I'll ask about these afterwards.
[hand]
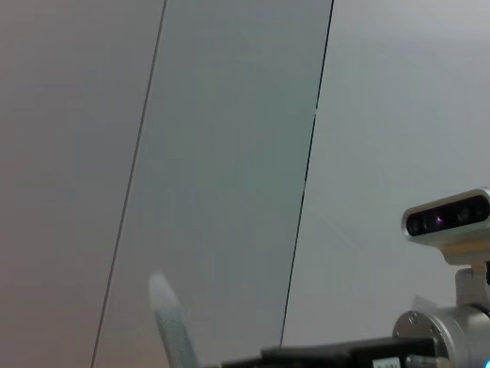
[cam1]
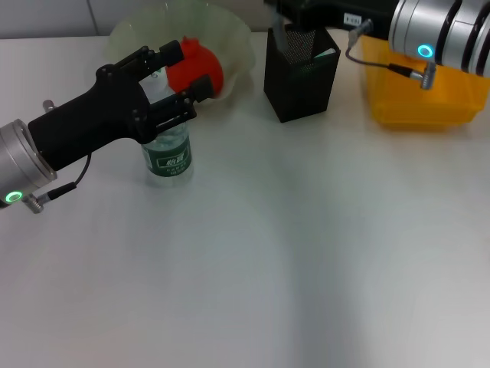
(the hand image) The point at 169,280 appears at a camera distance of 60.1 centimetres.
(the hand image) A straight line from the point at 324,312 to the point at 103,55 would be 51.1 centimetres long.
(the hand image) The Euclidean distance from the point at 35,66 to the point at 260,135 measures 36.2 centimetres.
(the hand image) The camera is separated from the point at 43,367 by 46.4 centimetres.
